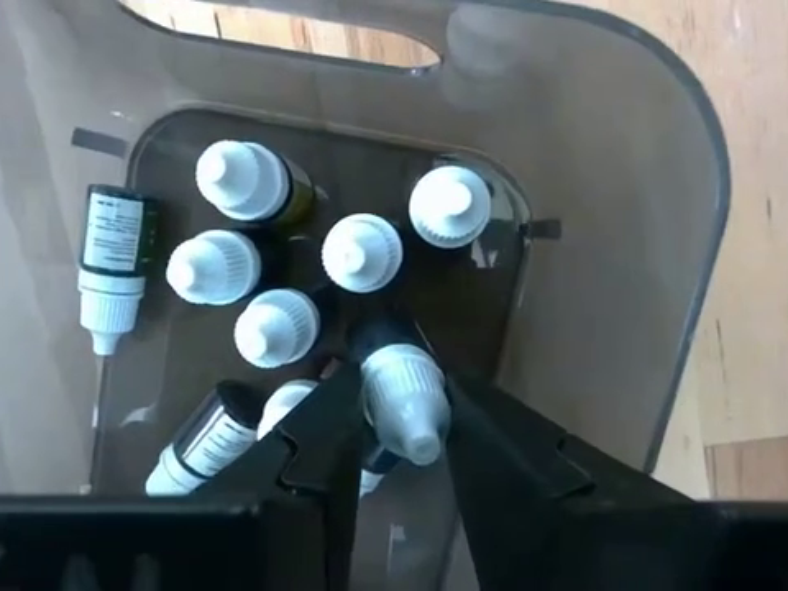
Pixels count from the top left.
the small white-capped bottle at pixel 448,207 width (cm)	1.7
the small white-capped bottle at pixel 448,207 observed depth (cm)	10.4
